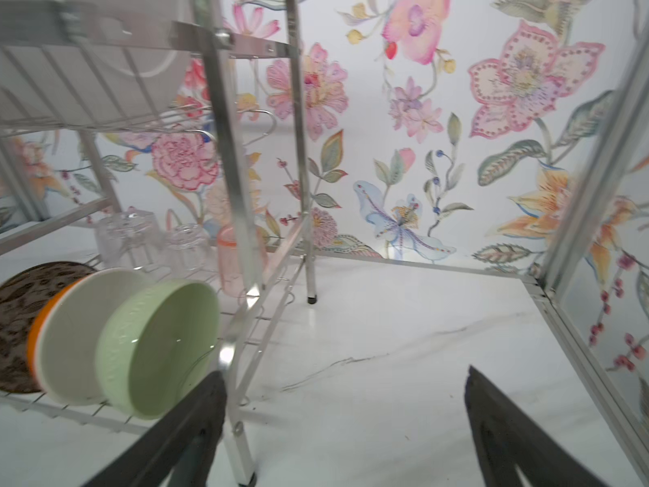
To grasp the white round ceramic plate seen at x=65, y=356, the jaws have to slide left.
The forward distance from the fingertips along the tool axis to the white round ceramic plate seen at x=65, y=356 is 10.2cm.
